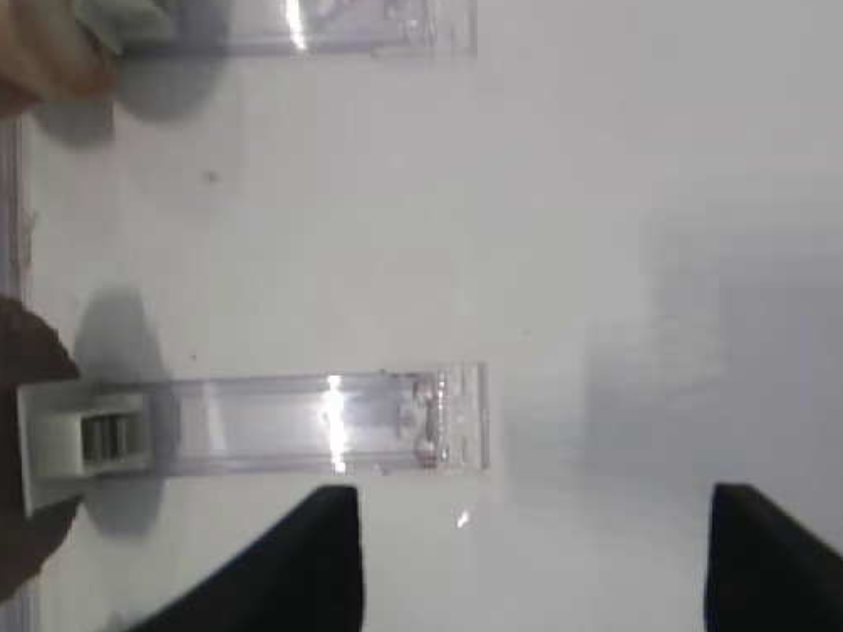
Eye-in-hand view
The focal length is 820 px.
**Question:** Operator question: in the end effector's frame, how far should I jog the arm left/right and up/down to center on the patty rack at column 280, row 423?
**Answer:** Left 9.1cm, then down 5.9cm.

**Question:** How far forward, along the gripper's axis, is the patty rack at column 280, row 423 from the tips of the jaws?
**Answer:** 16.6cm.

